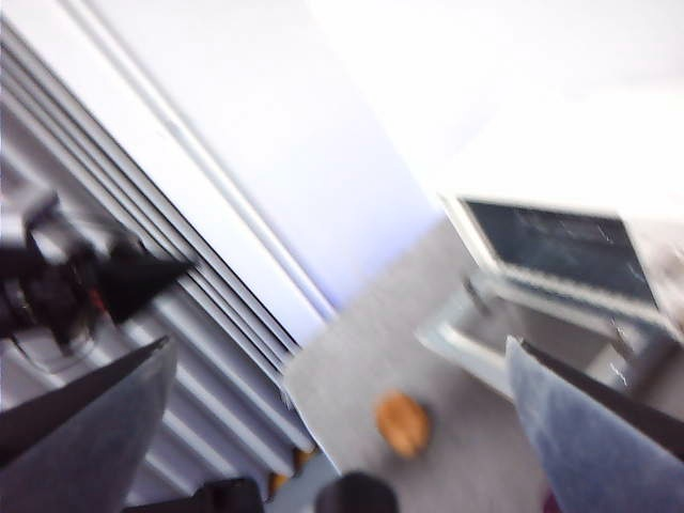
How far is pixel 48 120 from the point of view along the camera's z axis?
1.185m

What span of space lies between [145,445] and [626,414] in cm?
10.1

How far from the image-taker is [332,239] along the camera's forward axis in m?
1.519

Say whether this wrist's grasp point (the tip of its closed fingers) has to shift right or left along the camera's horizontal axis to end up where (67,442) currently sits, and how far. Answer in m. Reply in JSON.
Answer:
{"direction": "left", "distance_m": 0.049}

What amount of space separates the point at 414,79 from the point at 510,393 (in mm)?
829

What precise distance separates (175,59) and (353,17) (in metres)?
0.456

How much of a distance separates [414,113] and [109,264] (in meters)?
1.005

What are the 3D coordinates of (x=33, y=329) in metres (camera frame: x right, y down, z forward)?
(-0.274, 0.065, 0.418)

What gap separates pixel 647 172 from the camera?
0.477m

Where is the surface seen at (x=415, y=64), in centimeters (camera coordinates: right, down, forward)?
(15.2, -44.9, 114.0)

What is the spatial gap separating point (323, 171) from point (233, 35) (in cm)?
43.0

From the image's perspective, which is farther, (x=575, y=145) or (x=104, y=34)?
(x=104, y=34)

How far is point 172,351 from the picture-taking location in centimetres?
12.1

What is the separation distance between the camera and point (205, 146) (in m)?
1.306

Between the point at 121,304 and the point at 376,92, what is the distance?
1.068 metres

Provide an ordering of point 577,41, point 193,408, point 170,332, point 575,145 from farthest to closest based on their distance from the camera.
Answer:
1. point 193,408
2. point 170,332
3. point 577,41
4. point 575,145

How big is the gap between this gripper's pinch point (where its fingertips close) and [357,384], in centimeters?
69.4

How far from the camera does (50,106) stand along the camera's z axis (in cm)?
117.7

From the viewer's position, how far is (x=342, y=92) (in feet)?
4.549

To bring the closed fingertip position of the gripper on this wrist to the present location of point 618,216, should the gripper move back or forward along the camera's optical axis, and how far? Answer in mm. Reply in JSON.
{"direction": "forward", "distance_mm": 331}

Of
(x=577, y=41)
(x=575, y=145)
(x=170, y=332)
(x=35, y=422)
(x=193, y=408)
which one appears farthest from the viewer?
(x=193, y=408)

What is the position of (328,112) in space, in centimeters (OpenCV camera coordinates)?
(-6.3, -41.1, 139.1)

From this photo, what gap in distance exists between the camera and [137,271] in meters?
0.446

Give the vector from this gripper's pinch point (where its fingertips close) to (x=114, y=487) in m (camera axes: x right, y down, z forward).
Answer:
(-0.048, 0.022, -0.035)

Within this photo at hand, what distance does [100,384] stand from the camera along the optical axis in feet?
0.317

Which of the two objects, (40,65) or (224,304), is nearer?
(40,65)

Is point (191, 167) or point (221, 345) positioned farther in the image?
point (221, 345)
